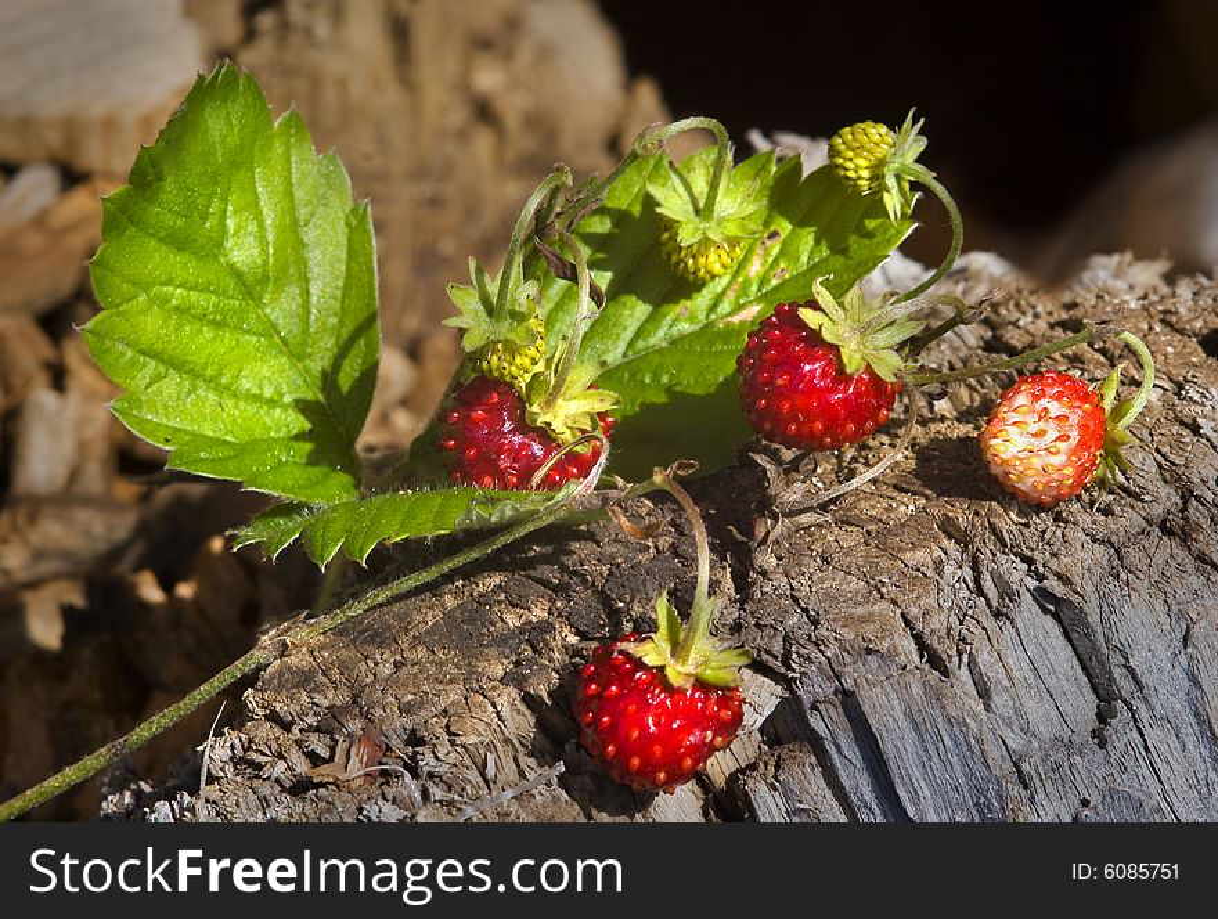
Operator: Can the hand, opened 1.1 cm, get around the green strawberry leaf seen at column 240, row 296?
A. No
B. Yes
Robot: A.
Operator: length the red strawberry seen at column 507, row 440 please
(Unit: cm)
Robot: 1.2 cm
Operator: The green strawberry leaf seen at column 240, row 296 — how long is it?
A. 3.5 cm
B. 5.6 cm
Robot: A.
